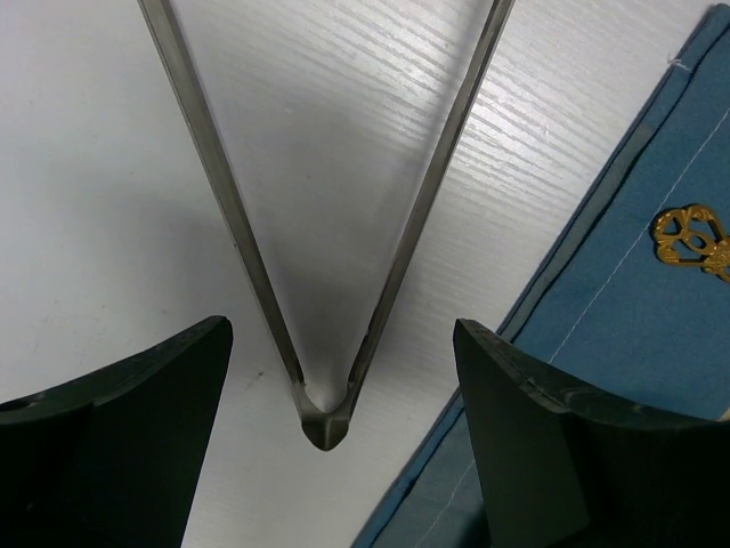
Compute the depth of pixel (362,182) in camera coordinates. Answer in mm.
174mm
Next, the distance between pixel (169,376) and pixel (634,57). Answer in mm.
184mm
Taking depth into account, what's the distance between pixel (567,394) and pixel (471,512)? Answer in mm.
179mm
